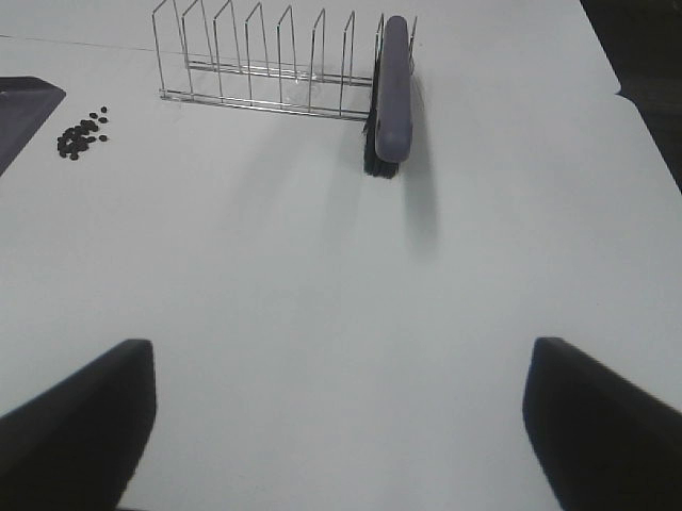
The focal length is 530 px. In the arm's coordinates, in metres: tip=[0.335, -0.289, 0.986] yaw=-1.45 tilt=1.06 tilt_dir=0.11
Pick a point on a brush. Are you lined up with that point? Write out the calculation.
Brush: at (389, 119)
Going straight down, the gripper lands: below the image
Gap right in the image ≈ 0.045 m
Gap up in the image ≈ 0.275 m
Image right, in the arm's axes = (cos(yaw), sin(yaw)) = (cos(-1.45), sin(-1.45)) = (0.121, -0.993)
Image up, in the arm's axes = (-sin(yaw), cos(yaw)) = (0.993, 0.121)
Move = gap right × image right + gap up × image up = 0.045 × (0.121, -0.993) + 0.275 × (0.993, 0.121) = (0.279, -0.011) m
Target = tip + move = (0.335, -0.289) + (0.279, -0.011) = (0.614, -0.300) m
Distance to move = √(0.279² + (-0.011)²) = 0.279 m
Lined up (within 0.02 m)? 0.279 ≥ 0.02, so no
